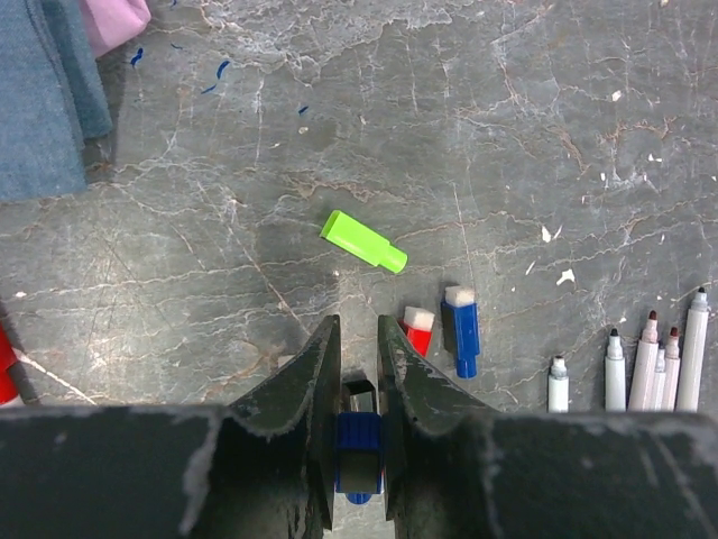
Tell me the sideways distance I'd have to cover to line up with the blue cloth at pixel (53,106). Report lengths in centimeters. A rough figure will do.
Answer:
That's 8 centimeters left.
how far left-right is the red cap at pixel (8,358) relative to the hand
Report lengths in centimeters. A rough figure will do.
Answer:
Something like 12 centimeters left.
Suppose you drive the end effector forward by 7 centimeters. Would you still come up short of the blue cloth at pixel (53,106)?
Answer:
No
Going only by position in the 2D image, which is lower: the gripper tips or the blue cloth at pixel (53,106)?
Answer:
In the 2D image, the gripper tips appear lower than the blue cloth at pixel (53,106).
